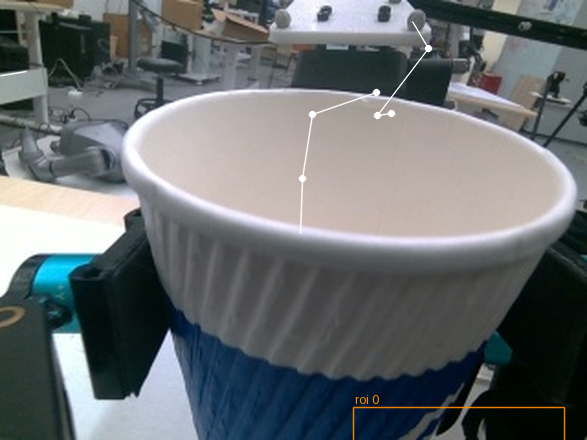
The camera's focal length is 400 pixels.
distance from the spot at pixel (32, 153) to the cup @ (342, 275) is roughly 219 cm
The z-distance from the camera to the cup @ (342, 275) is 5 cm.
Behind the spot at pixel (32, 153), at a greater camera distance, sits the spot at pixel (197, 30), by 46 cm.
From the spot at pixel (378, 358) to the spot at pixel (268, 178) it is 6 cm.
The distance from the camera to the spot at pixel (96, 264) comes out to 7 cm.
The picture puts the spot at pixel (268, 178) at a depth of 10 cm.
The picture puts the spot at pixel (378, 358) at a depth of 6 cm.
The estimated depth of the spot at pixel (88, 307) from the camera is 7 cm.
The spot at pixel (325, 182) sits 11 cm from the camera.
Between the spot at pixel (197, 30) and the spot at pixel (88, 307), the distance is 255 cm.
